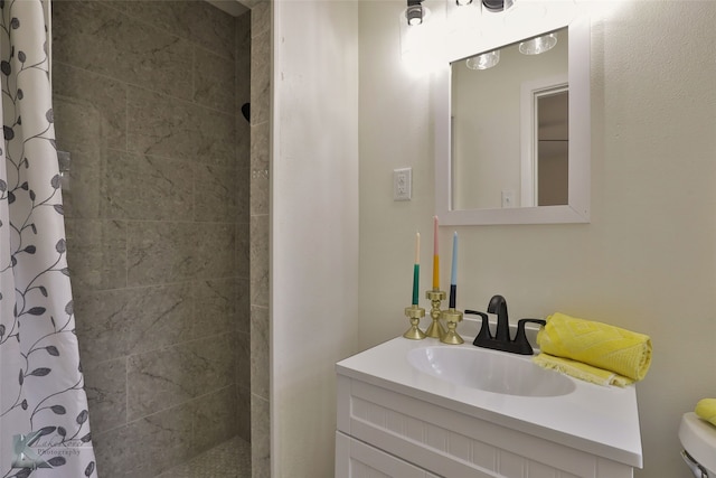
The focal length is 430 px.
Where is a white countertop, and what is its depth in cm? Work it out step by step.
Position in the image: (524, 414)
Endpoints: (338, 363), (640, 437)
Size in pixels = sqrt((640 - 338)^2 + (437 - 363)^2) = 311 px
Physical size: about 63.8 cm
Depth = focal length * physical size / size in pixels = 430 * 63.8 / 311 = 88.2 cm
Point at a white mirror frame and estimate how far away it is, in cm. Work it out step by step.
Position in the image: (574, 158)
Endpoints: (455, 225), (590, 35)
Size in pixels = sqrt((590 - 455)^2 + (225 - 35)^2) = 233 px
Physical size: about 63.3 cm
Depth = focal length * physical size / size in pixels = 430 * 63.3 / 233 = 116.8 cm
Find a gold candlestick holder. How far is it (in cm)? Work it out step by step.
Position in the image: (435, 314)
Endpoints: (435, 289), (435, 337)
Size in pixels = 337 - 289 = 48 px
Physical size: about 14.8 cm
Depth = focal length * physical size / size in pixels = 430 * 14.8 / 48 = 132.6 cm
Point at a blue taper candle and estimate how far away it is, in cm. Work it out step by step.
Position in the image: (453, 272)
Endpoints: (452, 308), (455, 231)
Size in pixels = sqrt((455 - 452)^2 + (308 - 231)^2) = 77 px
Physical size: about 23.5 cm
Depth = focal length * physical size / size in pixels = 430 * 23.5 / 77 = 131.2 cm
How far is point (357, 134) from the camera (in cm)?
160.5
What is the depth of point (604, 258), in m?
1.124
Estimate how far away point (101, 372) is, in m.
1.650
